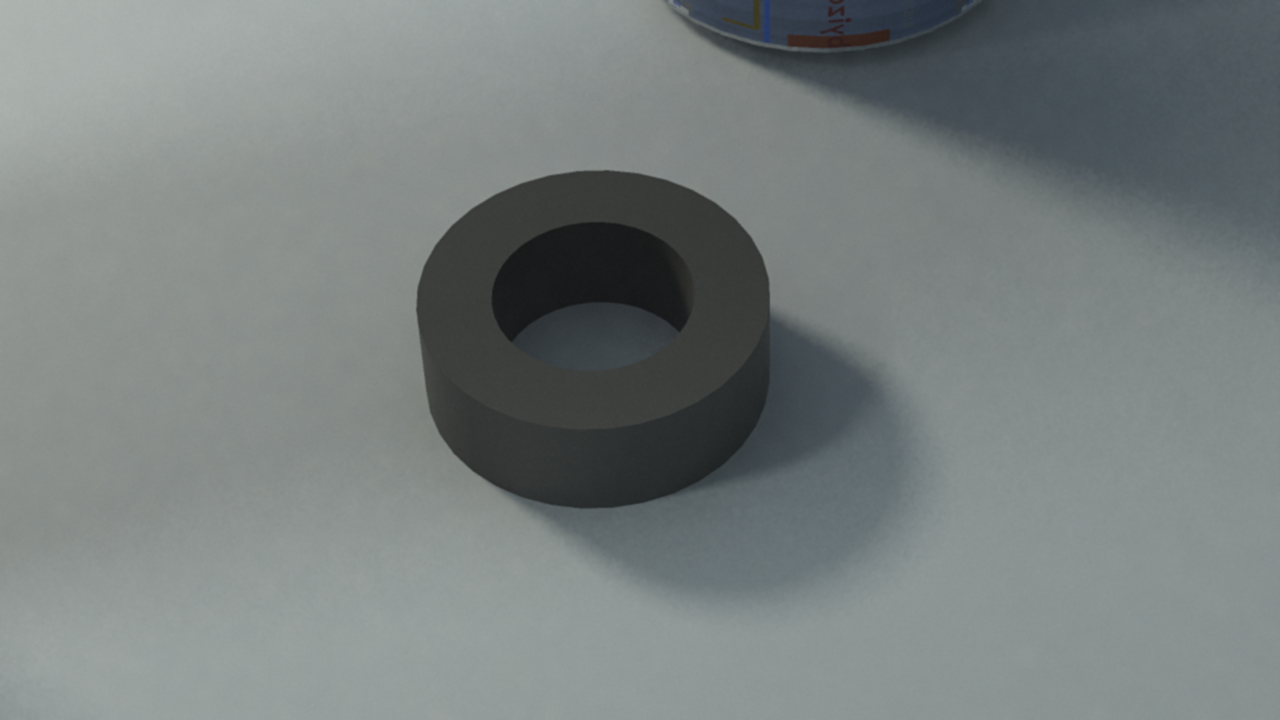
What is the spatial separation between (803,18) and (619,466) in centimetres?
10.4

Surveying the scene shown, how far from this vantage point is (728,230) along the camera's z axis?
0.472m

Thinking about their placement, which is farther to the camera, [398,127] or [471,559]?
[398,127]

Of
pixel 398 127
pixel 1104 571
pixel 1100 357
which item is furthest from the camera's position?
pixel 398 127

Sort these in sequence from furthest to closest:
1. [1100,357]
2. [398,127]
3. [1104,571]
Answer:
1. [398,127]
2. [1100,357]
3. [1104,571]

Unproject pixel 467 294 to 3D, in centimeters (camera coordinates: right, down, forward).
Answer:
(-2.7, -1.0, 46.5)

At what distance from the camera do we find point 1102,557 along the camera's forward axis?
450mm

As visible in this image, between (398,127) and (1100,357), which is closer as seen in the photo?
(1100,357)

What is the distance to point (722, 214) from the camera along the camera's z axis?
47.5 cm

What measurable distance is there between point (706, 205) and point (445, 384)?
5.4 centimetres

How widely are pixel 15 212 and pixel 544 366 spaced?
10.9 cm

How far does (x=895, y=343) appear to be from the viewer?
1.577 feet

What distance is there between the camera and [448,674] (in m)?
0.439

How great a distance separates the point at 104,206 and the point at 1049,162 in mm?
162

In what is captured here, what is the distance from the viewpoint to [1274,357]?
1.563ft

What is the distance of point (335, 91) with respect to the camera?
1.721 feet

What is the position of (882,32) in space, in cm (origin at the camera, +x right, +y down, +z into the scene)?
(4.3, -5.8, 52.0)

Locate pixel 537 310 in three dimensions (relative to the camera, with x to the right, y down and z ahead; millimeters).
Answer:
(-17, -8, 485)

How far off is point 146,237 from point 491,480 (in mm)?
82

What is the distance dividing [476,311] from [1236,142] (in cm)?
14.0

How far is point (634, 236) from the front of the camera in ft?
1.558

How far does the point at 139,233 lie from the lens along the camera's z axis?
1.648 feet
